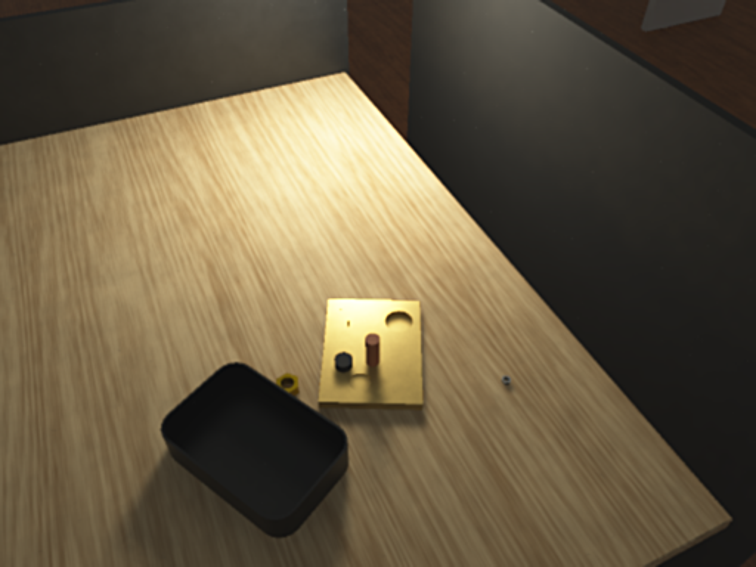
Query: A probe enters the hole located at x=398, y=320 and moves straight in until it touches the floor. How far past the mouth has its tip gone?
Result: about 1.0 cm
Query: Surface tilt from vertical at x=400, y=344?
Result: about 90 deg
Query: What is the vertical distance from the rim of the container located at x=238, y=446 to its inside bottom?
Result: about 5.0 cm
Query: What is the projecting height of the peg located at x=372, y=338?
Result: about 5.4 cm
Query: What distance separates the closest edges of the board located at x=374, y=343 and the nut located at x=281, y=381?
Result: about 3.1 cm
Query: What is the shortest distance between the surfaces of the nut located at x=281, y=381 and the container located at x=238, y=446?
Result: about 1.0 cm
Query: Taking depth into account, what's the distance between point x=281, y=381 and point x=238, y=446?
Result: about 11.3 cm
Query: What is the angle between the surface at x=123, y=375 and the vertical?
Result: about 90 deg
